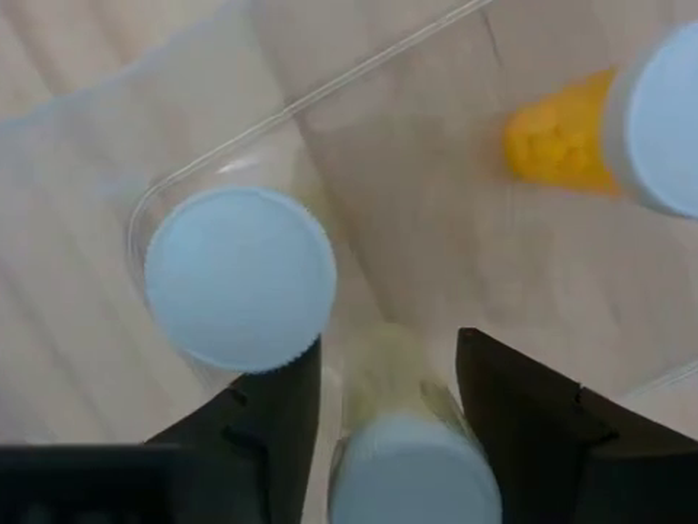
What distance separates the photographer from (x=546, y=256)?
12.1 cm

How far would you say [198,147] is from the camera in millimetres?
119

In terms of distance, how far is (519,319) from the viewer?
125mm

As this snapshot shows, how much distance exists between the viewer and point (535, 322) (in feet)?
0.41

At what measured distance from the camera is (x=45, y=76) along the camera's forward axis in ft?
0.39

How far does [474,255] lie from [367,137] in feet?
0.14

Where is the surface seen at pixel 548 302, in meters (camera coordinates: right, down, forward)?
(0.053, 0.011, 0.123)

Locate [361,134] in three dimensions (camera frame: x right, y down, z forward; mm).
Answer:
(3, -32, 117)

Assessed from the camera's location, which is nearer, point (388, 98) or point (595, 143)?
point (595, 143)

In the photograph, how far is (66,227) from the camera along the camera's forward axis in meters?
0.12

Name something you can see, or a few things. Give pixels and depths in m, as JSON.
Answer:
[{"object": "pale bottle", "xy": [413, 466], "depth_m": 0.070}]

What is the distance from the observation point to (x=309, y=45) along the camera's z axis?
0.375 feet

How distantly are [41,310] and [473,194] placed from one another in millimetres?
121

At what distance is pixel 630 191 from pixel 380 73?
0.07m

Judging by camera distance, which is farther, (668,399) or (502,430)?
(668,399)

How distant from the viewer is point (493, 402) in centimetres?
8.5

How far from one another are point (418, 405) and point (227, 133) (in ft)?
0.26
